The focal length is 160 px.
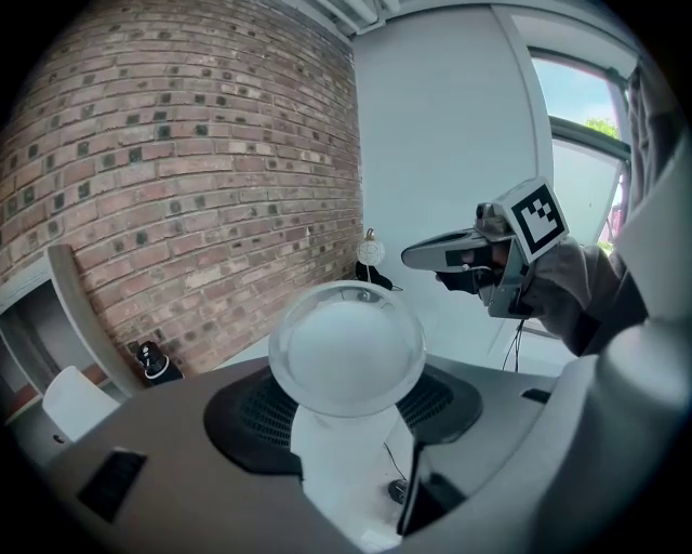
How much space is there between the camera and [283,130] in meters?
0.508

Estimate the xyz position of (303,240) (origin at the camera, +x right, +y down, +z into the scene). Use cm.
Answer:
(-19.5, -16.3, 74.1)

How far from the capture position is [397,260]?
3.480ft

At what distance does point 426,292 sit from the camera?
1006 mm

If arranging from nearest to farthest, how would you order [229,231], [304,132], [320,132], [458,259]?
[458,259], [229,231], [304,132], [320,132]

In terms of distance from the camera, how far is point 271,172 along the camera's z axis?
532 mm

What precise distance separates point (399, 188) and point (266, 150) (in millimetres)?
746

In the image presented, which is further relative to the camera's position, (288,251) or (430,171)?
(430,171)

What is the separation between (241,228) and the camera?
1.641 feet

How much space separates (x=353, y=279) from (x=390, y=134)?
0.989 m

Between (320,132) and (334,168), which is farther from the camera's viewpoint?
(334,168)

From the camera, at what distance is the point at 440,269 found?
0.577 feet

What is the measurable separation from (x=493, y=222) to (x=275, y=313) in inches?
30.03

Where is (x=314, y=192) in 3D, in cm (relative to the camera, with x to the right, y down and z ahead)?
(-14.8, -39.9, 72.1)

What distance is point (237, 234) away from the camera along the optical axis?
492mm

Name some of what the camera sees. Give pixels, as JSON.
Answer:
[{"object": "cup", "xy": [347, 350]}]

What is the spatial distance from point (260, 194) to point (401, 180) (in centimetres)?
78.5

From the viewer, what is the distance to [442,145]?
66.0 centimetres
